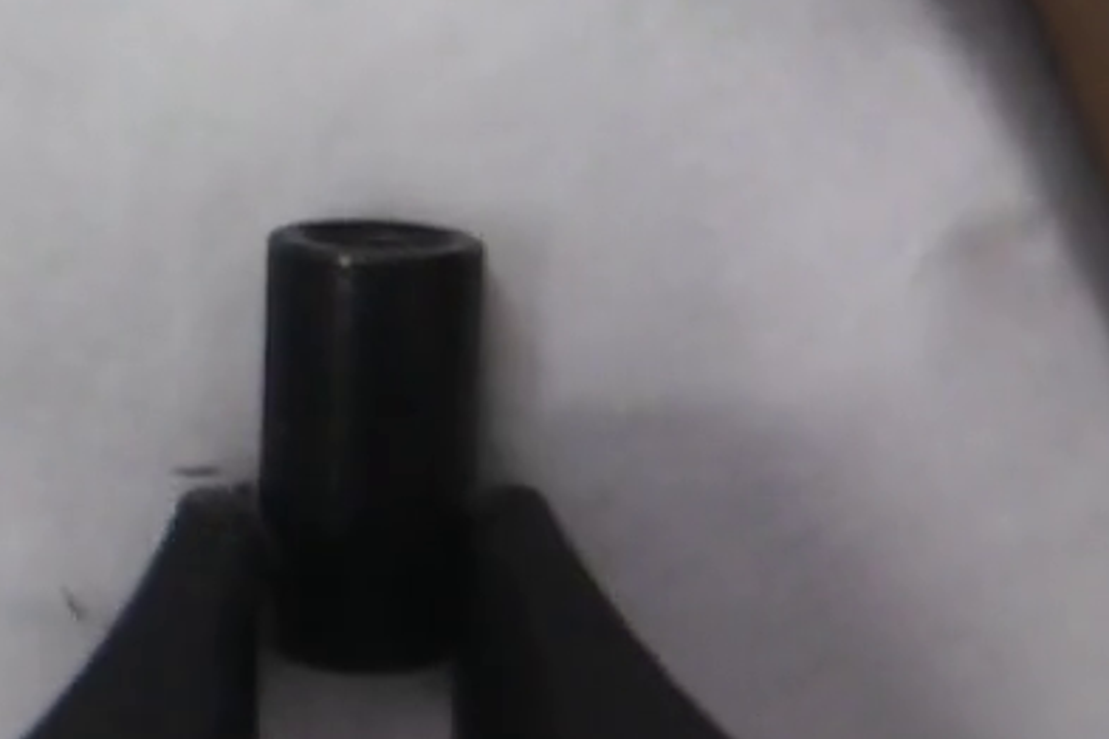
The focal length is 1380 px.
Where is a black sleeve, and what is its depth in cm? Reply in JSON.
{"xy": [373, 396], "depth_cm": 10.8}
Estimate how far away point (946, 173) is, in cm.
11.9
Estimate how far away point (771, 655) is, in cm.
12.6
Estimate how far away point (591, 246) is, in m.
0.121
